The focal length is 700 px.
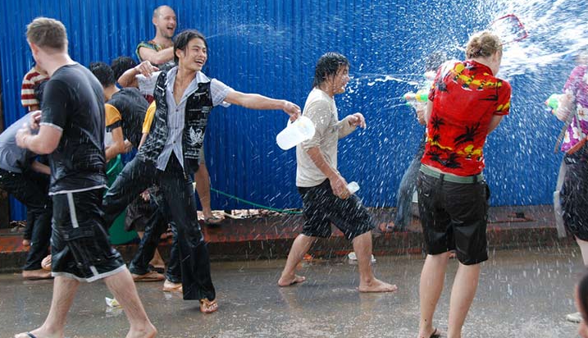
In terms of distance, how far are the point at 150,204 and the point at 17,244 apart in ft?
5.85

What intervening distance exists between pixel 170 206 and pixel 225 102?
0.81 metres

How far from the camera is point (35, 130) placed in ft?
14.9

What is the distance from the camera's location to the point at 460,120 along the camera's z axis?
3954 mm

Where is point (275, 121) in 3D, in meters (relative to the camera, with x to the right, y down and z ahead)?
(-0.20, -0.53, 7.94)

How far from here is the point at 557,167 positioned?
8226 millimetres

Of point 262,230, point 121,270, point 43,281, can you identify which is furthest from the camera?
point 262,230

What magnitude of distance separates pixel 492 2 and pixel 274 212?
11.4 feet

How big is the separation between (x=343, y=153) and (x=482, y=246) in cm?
410

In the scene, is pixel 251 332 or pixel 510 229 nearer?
pixel 251 332

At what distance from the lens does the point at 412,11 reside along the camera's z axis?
25.9ft

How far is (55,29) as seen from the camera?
4208 mm

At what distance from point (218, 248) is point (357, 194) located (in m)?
1.95

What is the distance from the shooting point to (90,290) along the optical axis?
19.1 ft

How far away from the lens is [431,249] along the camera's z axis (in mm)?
4186

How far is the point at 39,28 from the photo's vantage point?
4.18 meters

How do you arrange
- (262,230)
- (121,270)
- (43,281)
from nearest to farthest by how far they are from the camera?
(121,270) → (43,281) → (262,230)

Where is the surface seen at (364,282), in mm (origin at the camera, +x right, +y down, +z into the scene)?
(552, 889, 5497)

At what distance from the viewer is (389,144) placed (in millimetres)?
8027

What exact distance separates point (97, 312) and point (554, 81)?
586 centimetres

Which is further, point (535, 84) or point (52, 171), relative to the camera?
point (535, 84)

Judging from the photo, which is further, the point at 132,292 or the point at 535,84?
the point at 535,84

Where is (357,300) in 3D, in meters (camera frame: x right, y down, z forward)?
(0.48, 0.99, 5.30)
